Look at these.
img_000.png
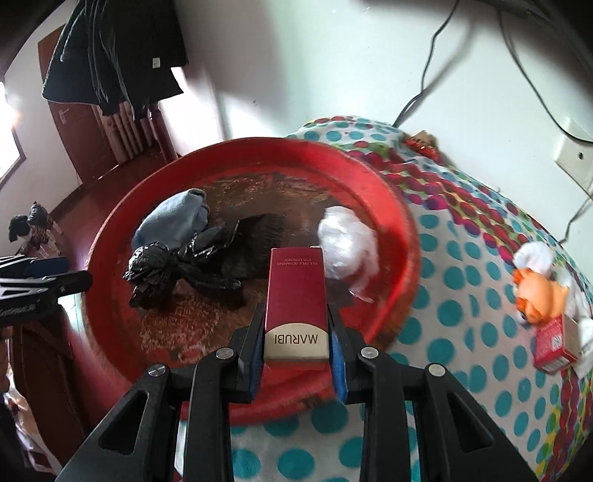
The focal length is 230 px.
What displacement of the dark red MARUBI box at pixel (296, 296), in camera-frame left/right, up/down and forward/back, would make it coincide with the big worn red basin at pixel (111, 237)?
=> left: 0.217 metres / up: 0.037 metres / forward: 0.097 metres
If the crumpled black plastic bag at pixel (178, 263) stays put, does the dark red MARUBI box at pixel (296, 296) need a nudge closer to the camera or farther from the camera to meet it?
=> farther
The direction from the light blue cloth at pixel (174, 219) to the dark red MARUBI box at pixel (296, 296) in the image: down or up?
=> down
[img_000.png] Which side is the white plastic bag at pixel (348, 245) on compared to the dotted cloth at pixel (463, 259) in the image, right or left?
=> left
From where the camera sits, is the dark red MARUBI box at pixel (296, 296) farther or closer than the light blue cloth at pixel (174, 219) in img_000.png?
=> closer
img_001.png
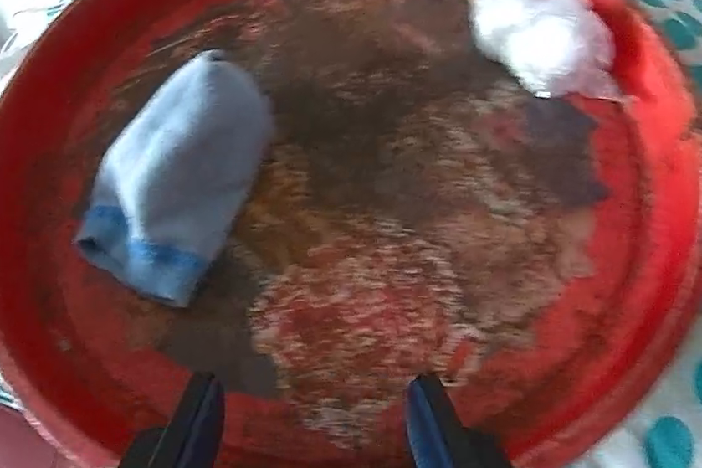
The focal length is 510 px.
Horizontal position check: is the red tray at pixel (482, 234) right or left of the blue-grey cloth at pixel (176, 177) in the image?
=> right
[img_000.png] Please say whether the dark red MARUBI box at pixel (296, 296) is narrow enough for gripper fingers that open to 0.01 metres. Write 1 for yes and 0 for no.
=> 0
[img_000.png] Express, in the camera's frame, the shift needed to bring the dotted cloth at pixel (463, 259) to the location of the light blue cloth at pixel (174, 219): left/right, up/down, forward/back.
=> left: 0.293 metres / up: 0.040 metres / forward: 0.010 metres
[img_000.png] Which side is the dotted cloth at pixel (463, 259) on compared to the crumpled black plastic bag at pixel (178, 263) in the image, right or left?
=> right
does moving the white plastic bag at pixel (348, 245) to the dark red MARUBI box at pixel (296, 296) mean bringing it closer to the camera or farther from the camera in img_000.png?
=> closer
